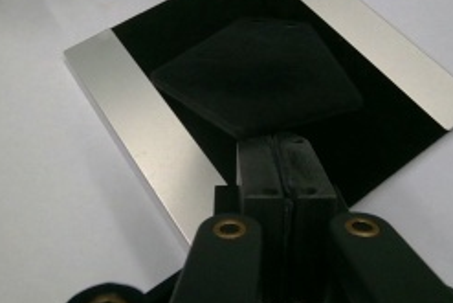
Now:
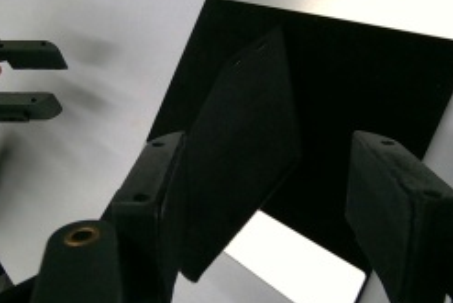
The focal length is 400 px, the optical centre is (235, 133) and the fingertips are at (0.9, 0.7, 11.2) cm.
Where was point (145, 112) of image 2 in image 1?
[124, 5]
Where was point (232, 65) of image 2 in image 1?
[251, 21]
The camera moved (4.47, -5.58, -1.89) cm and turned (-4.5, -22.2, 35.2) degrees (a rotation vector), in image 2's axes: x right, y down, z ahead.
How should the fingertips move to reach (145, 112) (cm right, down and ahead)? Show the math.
Match in image 1: (124, 5)
Lens distortion: small
With the camera's turn undone = (124, 5) rotated by (4.5, 22.2, -35.2) degrees = (212, 20)
Shift in y = 20 - 112 = -92 px
Pixels from centre = 20 - 133 = -113 px
Depth = (focal length × move down - pixels from centre × move ahead) / shift = (400 × (-5.58) - (-113) × (-1.89)) / (-92) = (-2232 - 213.57) / (-92) = -2445.57 / (-92) = 26.6 cm
Right of the camera = (x - centre x) × depth / focal length = (145 - 235) × 26.6 / 400 = -6.0 cm
Down from the camera = (y - centre y) × depth / focal length = (112 - 133) × 26.6 / 400 = -1.4 cm
From the fingertips = (right, down, depth) - fingertips = (-6.0, -1.4, 26.6) - (0.9, 0.7, 11.2) = (-6.9, -2.1, 15.4) cm
If I closed now, would that point be between the fingertips? no
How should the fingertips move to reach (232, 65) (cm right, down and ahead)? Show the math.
Match in image 1: (251, 21)
Lens distortion: small
With the camera's turn undone = (251, 21) rotated by (4.5, 22.2, -35.2) degrees = (322, -56)
Shift in y = -56 - 65 = -121 px
Pixels from centre = -56 - 133 = -189 px
Depth = (focal length × move down - pixels from centre × move ahead) / shift = (400 × (-5.58) - (-189) × (-1.89)) / (-121) = (-2232 - 357.21) / (-121) = -2589.21 / (-121) = 21.4 cm
Right of the camera = (x - centre x) × depth / focal length = (232 - 235) × 21.4 / 400 = -0.2 cm
Down from the camera = (y - centre y) × depth / focal length = (65 - 133) × 21.4 / 400 = -3.6 cm
From the fingertips = (right, down, depth) - fingertips = (-0.2, -3.6, 21.4) - (0.9, 0.7, 11.2) = (-1.1, -4.3, 10.2) cm
If I closed now, would that point be between the fingertips? no
